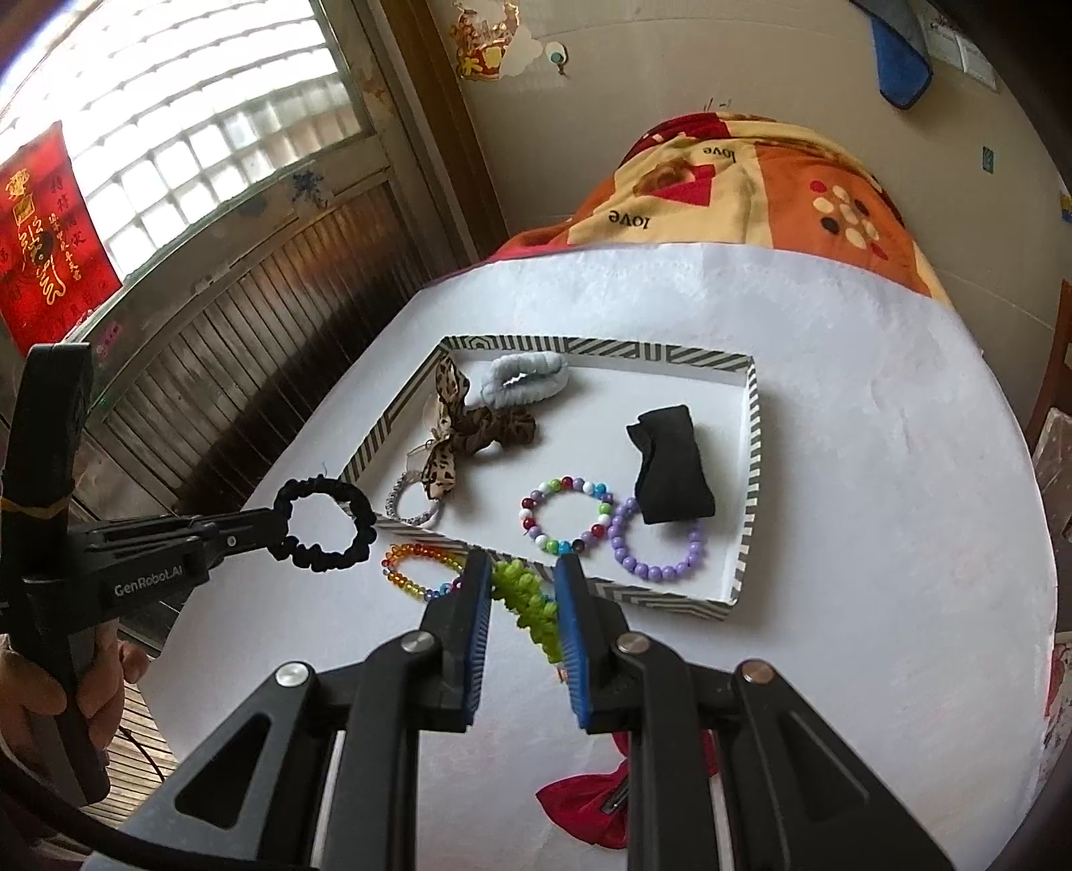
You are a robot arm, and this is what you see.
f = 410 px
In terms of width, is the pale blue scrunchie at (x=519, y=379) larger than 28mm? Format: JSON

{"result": true}

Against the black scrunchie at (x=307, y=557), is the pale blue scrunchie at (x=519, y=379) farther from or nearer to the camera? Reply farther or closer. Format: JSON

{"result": "farther"}

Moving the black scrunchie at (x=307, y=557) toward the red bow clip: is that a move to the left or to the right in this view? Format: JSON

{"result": "right"}

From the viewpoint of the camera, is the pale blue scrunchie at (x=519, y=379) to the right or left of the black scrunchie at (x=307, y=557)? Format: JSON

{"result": "right"}

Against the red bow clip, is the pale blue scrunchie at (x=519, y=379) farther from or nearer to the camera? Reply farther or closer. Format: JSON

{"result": "farther"}

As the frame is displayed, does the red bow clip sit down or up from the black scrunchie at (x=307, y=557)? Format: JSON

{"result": "down"}

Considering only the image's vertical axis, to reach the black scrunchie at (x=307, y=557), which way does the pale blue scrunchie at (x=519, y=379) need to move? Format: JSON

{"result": "down"}

